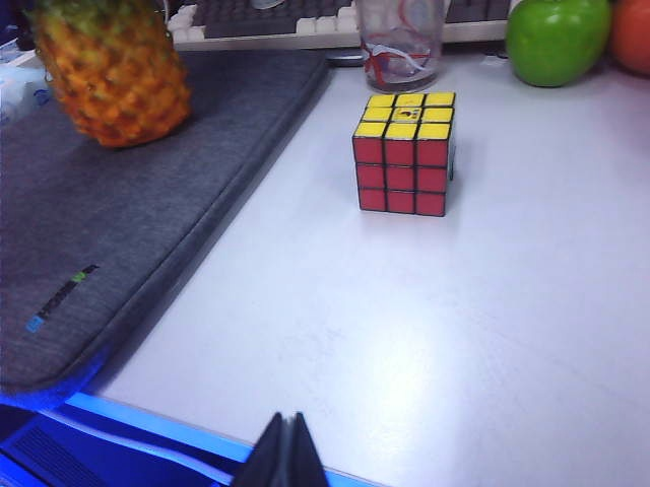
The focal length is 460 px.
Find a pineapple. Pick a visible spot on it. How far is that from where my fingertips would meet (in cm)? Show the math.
Where the fingertips would meet: pixel (287, 421), depth ≈ 9.6 cm
Pineapple: pixel (107, 53), depth ≈ 33.3 cm
Forward = object depth - fingertip depth = 33.3 - 9.6 = 23.7 cm
Right of the fingertips ≈ -15.2 cm
Down from the fingertips ≈ -17.3 cm
Straight-line distance = √(forward² + right² + down²) = √(23.7² + (-15.2)² + (-17.3)²) = 33.0 cm
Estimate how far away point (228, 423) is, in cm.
21.7
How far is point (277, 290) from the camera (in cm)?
27.4
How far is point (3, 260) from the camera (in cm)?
29.0
